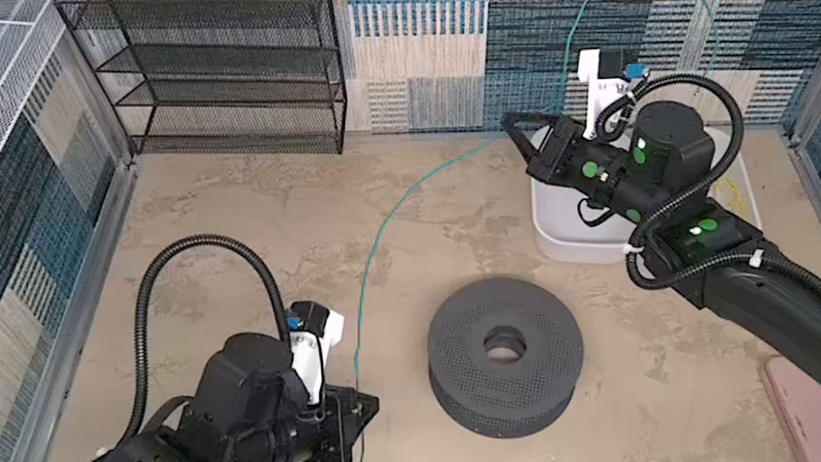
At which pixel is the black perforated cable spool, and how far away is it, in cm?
(528, 395), 86.1 cm
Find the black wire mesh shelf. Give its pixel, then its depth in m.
(194, 47), 1.127 m
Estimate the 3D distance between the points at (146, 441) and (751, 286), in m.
0.484
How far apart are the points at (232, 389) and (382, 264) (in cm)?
54.0
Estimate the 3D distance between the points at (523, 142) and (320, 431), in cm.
35.2
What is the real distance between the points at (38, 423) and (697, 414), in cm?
88.3
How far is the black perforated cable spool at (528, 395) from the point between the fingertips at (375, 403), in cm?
21.9
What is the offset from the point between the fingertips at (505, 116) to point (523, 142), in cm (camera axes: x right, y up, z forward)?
1.6, -3.1, -2.6
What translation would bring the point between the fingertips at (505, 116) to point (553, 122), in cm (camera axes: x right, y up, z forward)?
4.3, -1.2, -5.4
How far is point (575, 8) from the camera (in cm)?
109.9
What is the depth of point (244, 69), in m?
1.165
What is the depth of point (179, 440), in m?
0.554
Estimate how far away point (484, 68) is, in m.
1.190
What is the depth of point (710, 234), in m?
0.614
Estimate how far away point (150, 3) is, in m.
1.059
